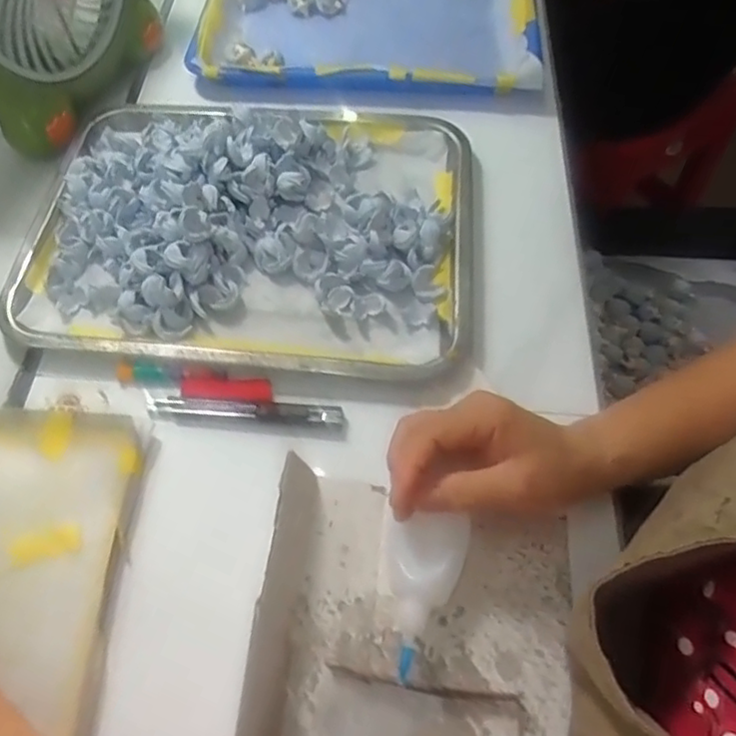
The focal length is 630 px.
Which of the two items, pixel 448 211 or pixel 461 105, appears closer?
pixel 448 211

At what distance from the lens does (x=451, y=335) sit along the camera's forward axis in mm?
452

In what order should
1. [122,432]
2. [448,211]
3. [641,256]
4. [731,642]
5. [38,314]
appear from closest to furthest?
[731,642] < [122,432] < [38,314] < [448,211] < [641,256]

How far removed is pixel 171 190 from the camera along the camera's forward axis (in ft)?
1.541

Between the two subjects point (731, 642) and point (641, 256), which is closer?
point (731, 642)

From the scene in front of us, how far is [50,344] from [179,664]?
0.236m

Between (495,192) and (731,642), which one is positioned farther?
(495,192)

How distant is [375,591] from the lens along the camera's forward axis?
38.3cm

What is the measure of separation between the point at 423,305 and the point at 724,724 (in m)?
0.295

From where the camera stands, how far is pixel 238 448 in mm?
423

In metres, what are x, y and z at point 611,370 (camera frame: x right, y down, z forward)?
(0.312, 0.002, 0.854)

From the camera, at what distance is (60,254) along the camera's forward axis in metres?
0.477

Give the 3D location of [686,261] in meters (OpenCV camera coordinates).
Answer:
(0.455, -0.156, 0.950)

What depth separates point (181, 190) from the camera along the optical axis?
46.7 cm

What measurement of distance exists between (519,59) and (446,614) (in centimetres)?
50.6

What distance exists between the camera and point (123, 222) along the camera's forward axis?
0.496 m

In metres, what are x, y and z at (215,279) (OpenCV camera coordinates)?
(-0.116, -0.068, 0.467)

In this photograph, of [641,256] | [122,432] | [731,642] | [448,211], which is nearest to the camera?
[731,642]

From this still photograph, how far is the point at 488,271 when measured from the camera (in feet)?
1.578

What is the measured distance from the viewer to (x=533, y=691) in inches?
14.23

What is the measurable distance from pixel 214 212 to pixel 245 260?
4.4cm

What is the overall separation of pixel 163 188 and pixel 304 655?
34.3 centimetres

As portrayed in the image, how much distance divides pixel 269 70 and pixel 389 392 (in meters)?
0.342
